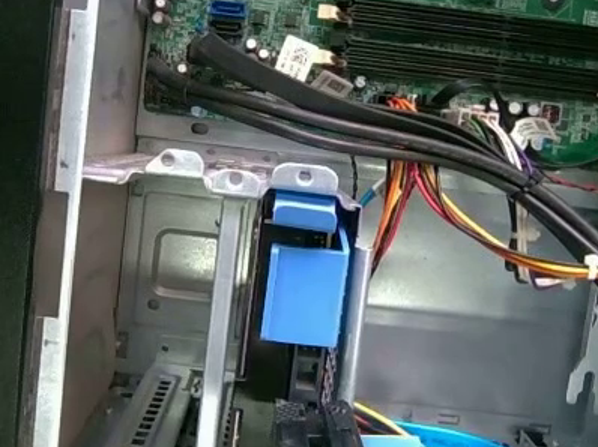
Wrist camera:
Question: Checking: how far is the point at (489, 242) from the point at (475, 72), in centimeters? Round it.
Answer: 10 centimeters

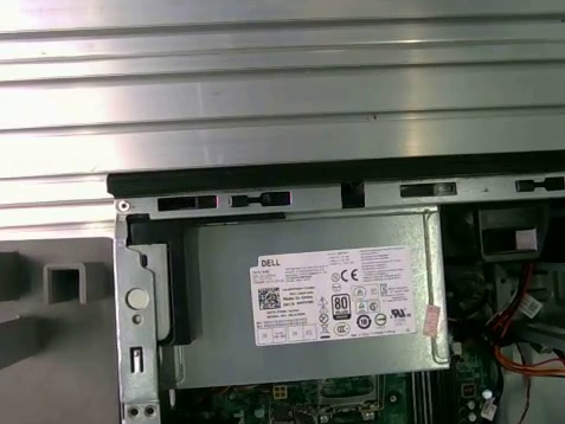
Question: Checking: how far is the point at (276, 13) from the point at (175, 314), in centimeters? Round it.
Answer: 29 centimeters

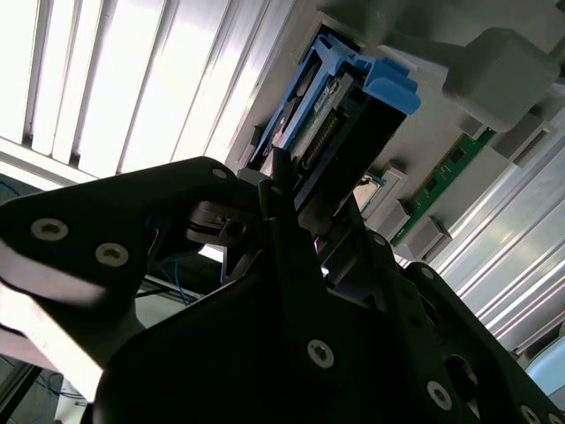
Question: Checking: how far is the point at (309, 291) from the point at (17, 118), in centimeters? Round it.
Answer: 32 centimeters

